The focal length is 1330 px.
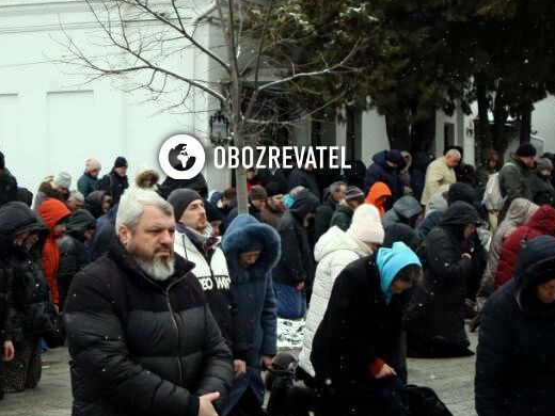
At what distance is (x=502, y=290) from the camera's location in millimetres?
7437

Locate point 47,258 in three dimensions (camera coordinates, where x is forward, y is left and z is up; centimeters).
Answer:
(1427, 248, -55)

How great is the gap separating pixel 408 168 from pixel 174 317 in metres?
16.1

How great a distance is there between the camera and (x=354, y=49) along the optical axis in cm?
2177

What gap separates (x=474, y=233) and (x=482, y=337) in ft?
24.9

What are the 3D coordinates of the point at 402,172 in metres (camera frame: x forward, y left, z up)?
(19.50, -1.84, 0.52)

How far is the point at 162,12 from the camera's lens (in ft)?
79.4

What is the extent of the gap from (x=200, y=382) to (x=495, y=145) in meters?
24.2

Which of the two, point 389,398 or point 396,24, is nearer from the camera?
point 389,398

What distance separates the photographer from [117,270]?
5.65m

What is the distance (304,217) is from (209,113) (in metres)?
9.50

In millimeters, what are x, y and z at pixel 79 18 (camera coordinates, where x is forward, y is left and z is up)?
(24953, 3732, 3571)

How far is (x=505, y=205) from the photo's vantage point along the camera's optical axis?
55.1 ft

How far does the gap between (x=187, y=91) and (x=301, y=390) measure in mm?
15370

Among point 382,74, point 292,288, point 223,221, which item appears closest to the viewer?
point 292,288

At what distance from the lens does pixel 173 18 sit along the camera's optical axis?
24312 millimetres

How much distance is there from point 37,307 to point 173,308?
5.99 metres

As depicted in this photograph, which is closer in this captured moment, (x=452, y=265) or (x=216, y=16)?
(x=452, y=265)

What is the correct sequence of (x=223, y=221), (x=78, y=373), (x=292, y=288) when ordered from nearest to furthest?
(x=78, y=373), (x=292, y=288), (x=223, y=221)

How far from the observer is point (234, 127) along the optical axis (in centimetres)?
1909

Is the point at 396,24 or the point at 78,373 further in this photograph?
the point at 396,24

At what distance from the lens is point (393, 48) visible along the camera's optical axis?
23433mm

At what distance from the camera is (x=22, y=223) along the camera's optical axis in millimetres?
11015
